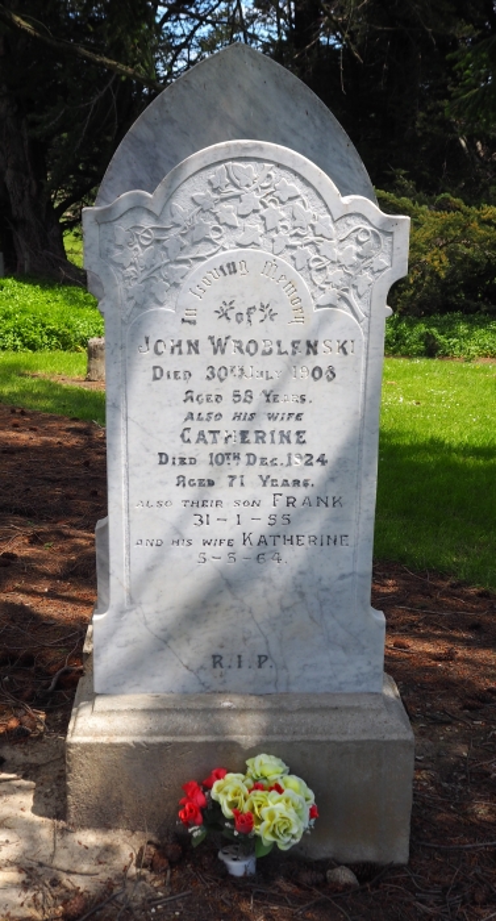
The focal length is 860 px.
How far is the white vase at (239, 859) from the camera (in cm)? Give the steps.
Edges: (218, 858), (256, 858)
True span: about 11.5 cm
Span in the image = 256 - 218 = 38 px
Distance from the camera = focal length * true span / span in the image = 860 * 11.5 / 38 = 260.3 cm
